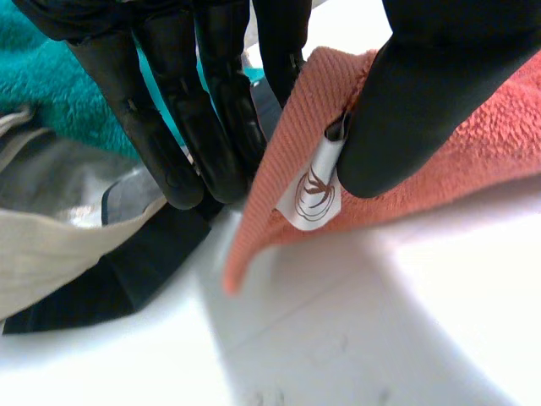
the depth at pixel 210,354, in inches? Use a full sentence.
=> From the viewpoint of this photo, pixel 210,354 is 7.0 in away.
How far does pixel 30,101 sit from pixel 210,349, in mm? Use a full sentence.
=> Pixel 210,349 and pixel 30,101 sit about 158 mm from each other.
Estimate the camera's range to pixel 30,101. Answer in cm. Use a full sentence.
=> Along the camera's viewing axis, pixel 30,101 is 16.5 cm out.
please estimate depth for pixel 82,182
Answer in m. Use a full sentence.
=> The depth of pixel 82,182 is 0.218 m.
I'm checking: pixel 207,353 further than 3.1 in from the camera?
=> yes
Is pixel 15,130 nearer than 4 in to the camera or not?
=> no
